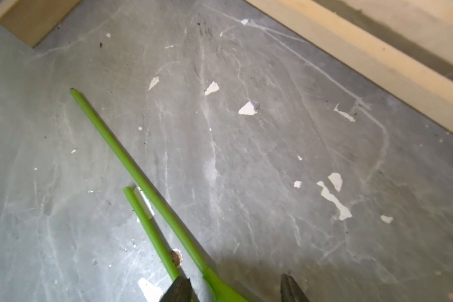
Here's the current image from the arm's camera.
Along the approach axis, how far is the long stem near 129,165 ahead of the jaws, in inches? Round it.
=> 2 in
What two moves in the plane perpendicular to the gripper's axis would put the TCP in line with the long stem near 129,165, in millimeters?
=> left 66 mm, up 33 mm
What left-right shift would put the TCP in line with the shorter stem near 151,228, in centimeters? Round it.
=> left 5 cm
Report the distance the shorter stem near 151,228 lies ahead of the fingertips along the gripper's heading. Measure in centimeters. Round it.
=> 3 cm
